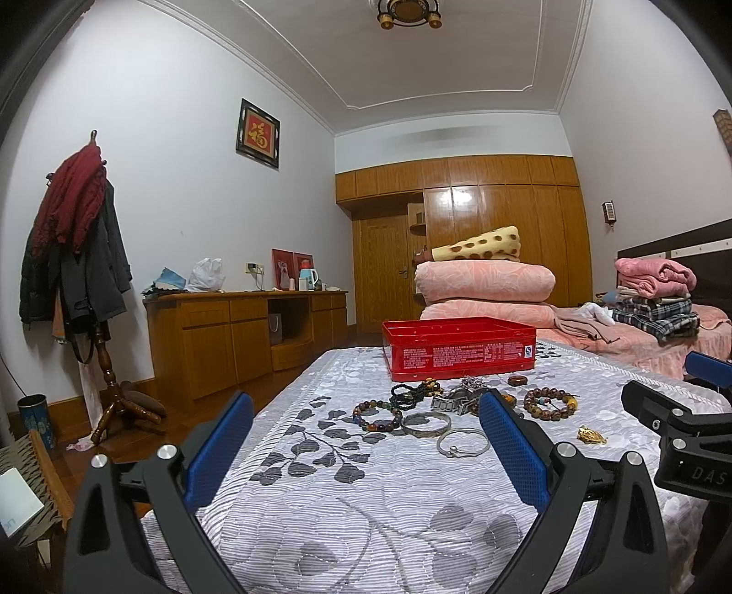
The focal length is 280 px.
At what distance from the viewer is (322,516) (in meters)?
0.130

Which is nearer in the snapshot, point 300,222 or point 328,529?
point 328,529

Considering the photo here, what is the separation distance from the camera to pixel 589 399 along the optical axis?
242mm

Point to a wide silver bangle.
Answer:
(425, 423)

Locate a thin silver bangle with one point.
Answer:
[462,442]

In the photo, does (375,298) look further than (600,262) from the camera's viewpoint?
Yes

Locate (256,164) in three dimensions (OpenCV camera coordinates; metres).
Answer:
(-1.100, -1.475, 2.386)

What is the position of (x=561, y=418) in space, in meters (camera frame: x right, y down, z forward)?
(0.196, 0.108, 0.218)

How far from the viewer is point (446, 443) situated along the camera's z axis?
213 millimetres

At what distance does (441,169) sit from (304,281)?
246.4 cm

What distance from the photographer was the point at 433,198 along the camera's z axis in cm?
348.5

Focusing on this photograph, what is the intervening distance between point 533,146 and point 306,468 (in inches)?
173.98

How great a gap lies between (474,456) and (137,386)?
1.946 metres

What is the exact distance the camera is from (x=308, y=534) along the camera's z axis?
11.5 centimetres

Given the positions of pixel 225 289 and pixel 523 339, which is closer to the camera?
pixel 523 339

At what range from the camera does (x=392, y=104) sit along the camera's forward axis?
319.5 cm

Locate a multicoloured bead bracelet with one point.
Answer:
(377,415)

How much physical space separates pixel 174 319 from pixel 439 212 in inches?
128.81

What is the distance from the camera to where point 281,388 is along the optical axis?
1737 millimetres

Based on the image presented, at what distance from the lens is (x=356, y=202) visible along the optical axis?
13.081 feet
